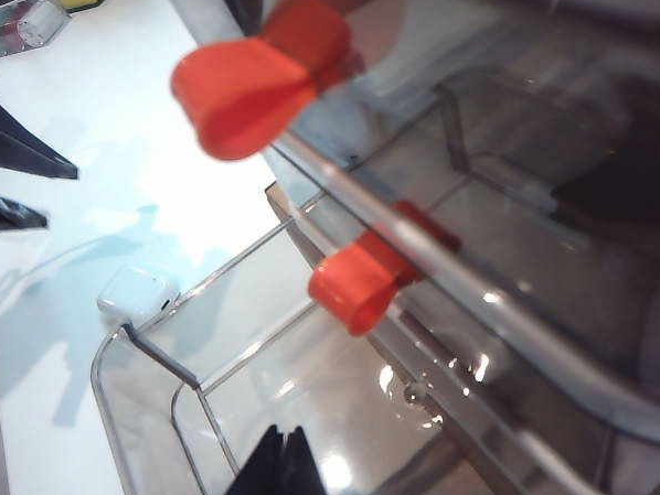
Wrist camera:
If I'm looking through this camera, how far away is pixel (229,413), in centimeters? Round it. Pixel (229,413) sits about 29 cm away.
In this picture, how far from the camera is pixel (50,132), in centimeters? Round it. Roughly 59 cm from the viewpoint.
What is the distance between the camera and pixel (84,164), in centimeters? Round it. Somewhere near 52 cm.
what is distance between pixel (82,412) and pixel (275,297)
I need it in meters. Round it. approx 0.15 m
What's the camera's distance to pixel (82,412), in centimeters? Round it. Around 33 cm.
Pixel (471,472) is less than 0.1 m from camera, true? No
